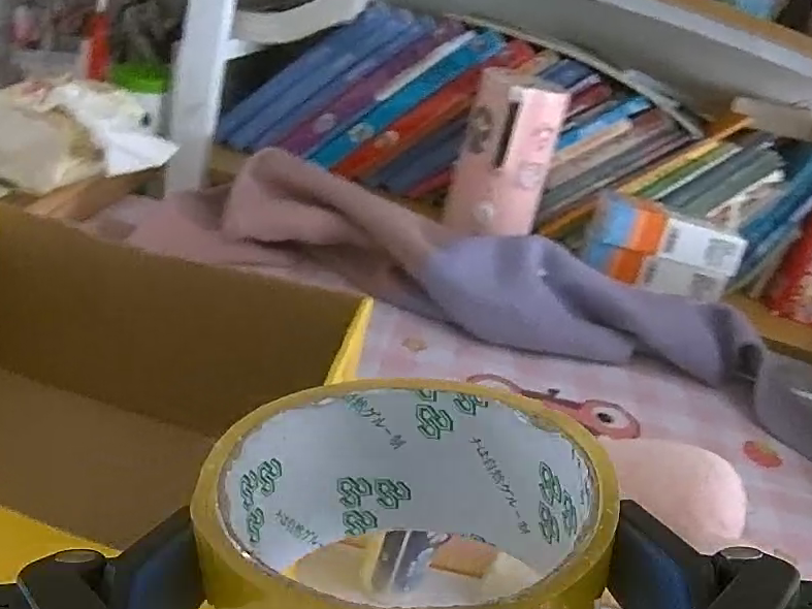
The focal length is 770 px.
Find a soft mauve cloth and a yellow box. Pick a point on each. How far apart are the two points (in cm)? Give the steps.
Soft mauve cloth: at (527, 294), depth ≈ 62.9 cm
Yellow box: at (29, 388), depth ≈ 44.1 cm
Offset across the image ≈ 34.2 cm
Depth offset = 62.9 - 44.1 = 18.8 cm
Straight-line distance = sqrt(offset across the image^2 + depth offset^2) = sqrt(34.2^2 + 18.8^2) = 39.0 cm
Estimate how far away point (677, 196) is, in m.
0.739
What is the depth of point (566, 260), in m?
0.655
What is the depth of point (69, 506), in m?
0.371
